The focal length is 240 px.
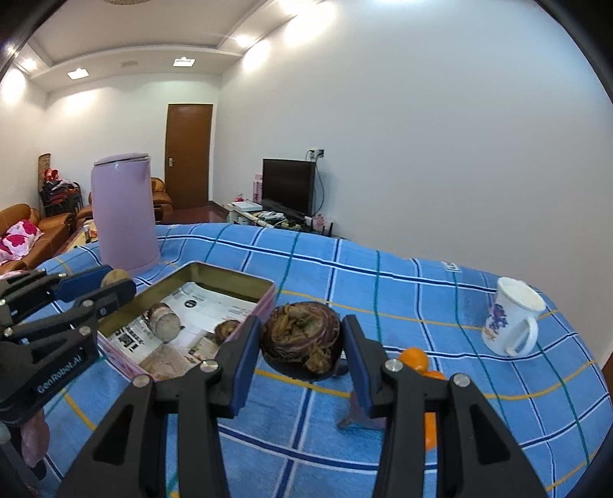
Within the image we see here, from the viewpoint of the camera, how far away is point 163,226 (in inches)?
20.59

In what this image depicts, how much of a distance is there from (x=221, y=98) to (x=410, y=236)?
4.100m

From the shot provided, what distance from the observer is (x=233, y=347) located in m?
0.088

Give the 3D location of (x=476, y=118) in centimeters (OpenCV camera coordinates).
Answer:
(93.6, -75.9, 79.7)

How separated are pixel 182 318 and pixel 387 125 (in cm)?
155.8

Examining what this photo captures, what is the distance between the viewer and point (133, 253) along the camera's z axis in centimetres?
36.4

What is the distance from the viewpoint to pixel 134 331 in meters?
0.235

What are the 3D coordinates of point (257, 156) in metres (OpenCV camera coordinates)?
(-0.509, -1.278, 2.608)

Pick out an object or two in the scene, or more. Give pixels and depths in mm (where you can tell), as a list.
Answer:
- mug (512, 318)
- oranges (414, 358): 220 mm

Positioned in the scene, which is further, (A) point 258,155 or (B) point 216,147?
(B) point 216,147

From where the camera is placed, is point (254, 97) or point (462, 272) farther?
point (254, 97)

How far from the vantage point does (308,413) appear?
0.605 feet

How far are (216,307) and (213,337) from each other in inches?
2.54

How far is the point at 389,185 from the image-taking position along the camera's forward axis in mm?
1378

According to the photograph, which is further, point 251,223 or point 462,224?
point 251,223

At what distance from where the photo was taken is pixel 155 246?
1.378ft

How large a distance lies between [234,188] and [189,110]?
202.5 cm

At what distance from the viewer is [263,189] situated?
233.8 cm
